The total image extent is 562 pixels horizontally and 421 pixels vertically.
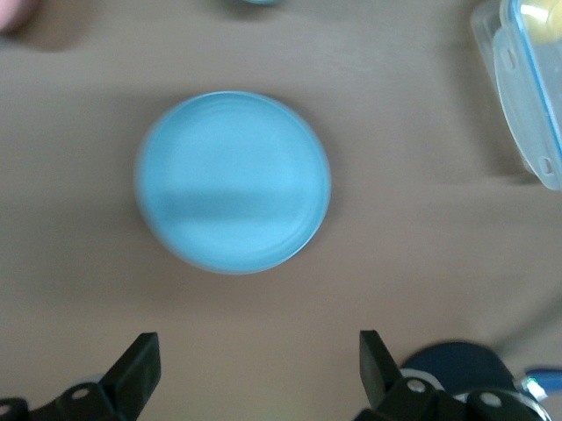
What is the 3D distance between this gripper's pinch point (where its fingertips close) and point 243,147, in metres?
0.241

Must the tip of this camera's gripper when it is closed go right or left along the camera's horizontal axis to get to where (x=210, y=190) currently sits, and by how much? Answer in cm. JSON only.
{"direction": "left", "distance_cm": 7.1}

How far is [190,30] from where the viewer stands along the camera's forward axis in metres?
0.325

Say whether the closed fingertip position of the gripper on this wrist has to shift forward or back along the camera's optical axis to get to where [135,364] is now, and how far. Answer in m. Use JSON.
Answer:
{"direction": "back", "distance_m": 0.038}

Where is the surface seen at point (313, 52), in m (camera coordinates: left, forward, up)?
(-0.029, 0.333, 0.157)

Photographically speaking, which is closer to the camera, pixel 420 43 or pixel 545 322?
pixel 420 43

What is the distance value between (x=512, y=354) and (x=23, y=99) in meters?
0.676

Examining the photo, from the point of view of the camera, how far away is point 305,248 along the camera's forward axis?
1.343ft

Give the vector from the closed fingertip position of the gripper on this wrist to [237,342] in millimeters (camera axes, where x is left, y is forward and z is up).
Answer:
(51, 294, -117)

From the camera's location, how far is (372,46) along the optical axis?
330 mm

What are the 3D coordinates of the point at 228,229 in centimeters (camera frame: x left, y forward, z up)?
(6.3, 39.7, -2.0)

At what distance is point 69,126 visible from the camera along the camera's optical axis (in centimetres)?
35.8

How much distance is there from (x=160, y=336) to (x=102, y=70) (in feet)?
1.083

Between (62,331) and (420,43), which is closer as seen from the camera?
(420,43)

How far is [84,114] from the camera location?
1.161 feet

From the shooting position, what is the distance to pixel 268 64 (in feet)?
1.107

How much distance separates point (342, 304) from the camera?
43.9cm

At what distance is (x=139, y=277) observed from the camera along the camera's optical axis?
16.62 inches

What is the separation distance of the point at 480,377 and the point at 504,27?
0.385 meters

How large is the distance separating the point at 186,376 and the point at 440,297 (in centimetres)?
36.3

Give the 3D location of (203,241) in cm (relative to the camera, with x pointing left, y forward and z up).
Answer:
(9.4, 40.2, -3.5)

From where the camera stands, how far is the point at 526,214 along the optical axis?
1.279 ft

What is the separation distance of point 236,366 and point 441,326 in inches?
11.16

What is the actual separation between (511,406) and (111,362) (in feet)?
1.673

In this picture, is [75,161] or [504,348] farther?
[504,348]
